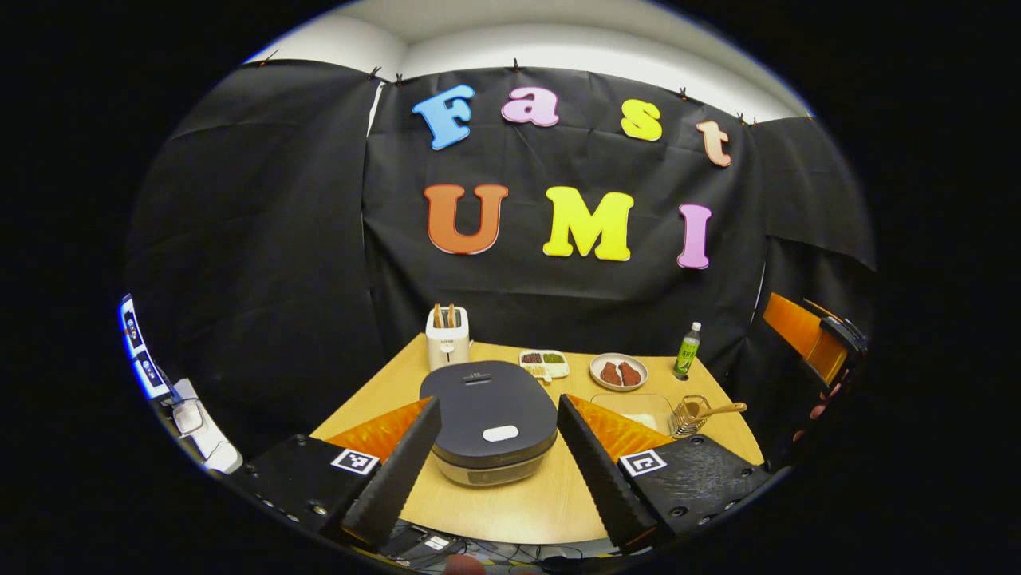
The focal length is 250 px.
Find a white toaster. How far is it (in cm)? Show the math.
Location: (447, 339)
Opposite edges: (427, 338), (469, 335)
Size in pixels = √((469 - 427)² + (338 - 335)²) = 42 px
Actual size ≈ 11.0 cm
Depth = focal length × actual size / size in pixels = 250 × 11.0 / 42 = 65.5 cm
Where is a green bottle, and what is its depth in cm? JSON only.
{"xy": [687, 350], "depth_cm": 60.8}
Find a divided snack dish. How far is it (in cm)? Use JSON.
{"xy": [544, 363], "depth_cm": 73.2}
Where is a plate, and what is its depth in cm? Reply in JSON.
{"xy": [619, 372], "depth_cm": 67.2}
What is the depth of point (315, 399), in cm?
69.0
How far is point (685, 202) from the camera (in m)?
0.750
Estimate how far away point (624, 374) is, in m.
0.662
